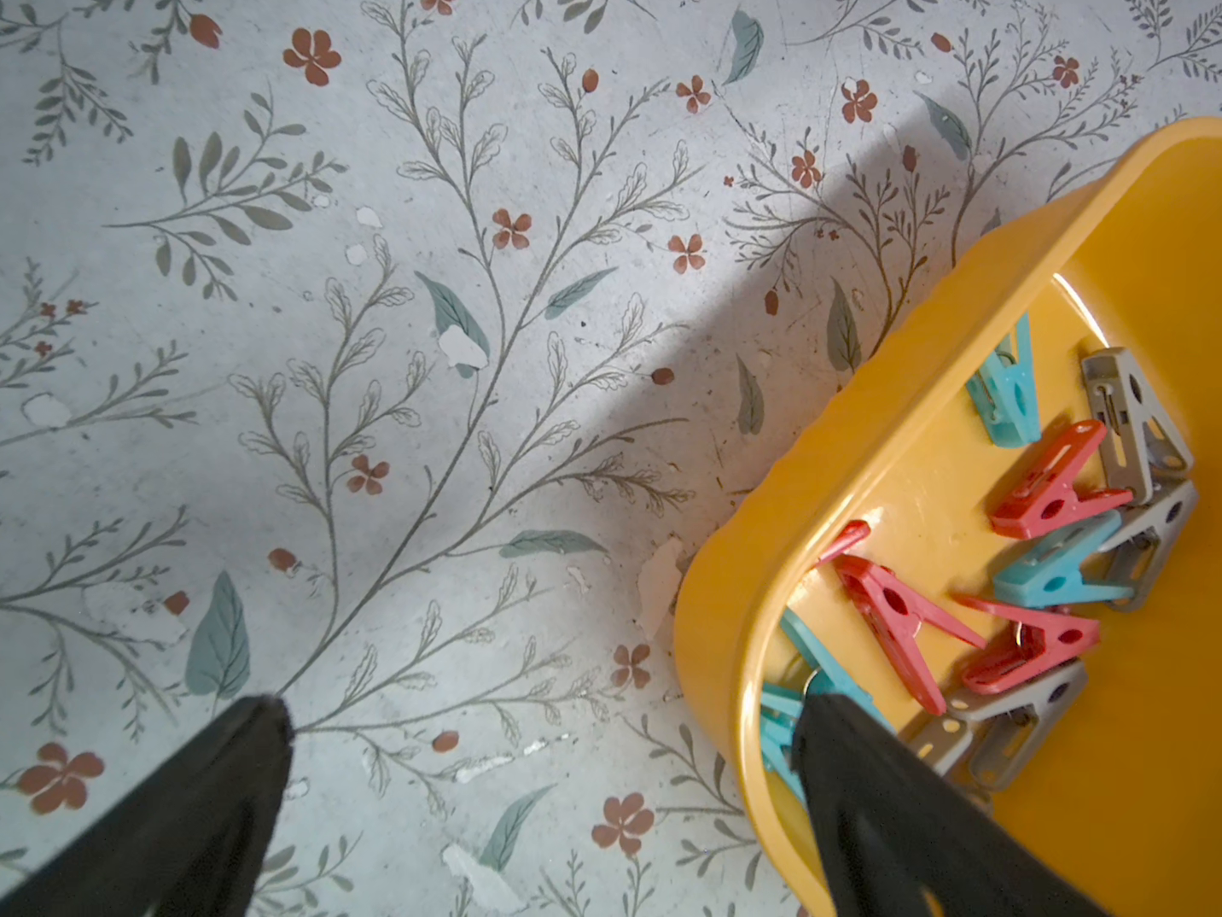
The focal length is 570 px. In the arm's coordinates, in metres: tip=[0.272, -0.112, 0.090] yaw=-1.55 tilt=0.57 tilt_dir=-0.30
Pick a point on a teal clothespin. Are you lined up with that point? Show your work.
Teal clothespin: at (1044, 582)
Spot straight below the gripper: (516, 589)
Gap right in the image: about 0.187 m
Gap up in the image: about -0.004 m
Image right, in the arm's axes = (cos(yaw), sin(yaw)) = (cos(-1.55), sin(-1.55)) = (0.021, -1.000)
Image up, in the arm's axes = (-sin(yaw), cos(yaw)) = (1.000, 0.021)
Move = gap right * image right + gap up * image up = 0.187 * (0.021, -1.000) + (-0.004) * (1.000, 0.021) = (0.000, -0.187) m
New position = tip + move = (0.272, -0.112) + (0.000, -0.187) = (0.272, -0.299) m
Distance to move = sqrt(0.000^2 + (-0.187)^2) = 0.187 m
Lined up (within 0.02 m)? 0.187 >= 0.02, so no
